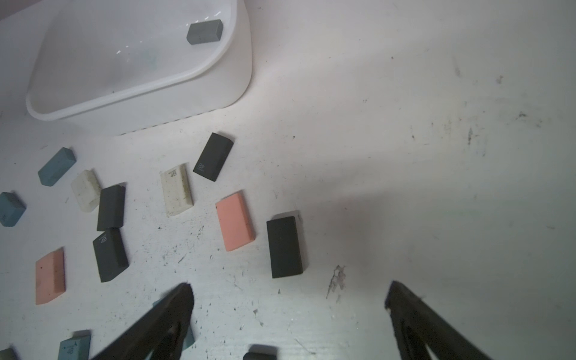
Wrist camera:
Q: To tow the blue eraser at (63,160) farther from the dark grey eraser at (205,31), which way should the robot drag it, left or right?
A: left
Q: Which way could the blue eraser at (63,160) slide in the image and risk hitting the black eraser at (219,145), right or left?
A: right
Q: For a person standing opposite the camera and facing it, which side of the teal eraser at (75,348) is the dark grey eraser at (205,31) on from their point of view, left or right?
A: left
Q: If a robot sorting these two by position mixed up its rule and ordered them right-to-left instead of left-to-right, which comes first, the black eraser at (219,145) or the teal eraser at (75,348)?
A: the black eraser
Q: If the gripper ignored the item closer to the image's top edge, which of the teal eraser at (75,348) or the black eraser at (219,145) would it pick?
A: the teal eraser
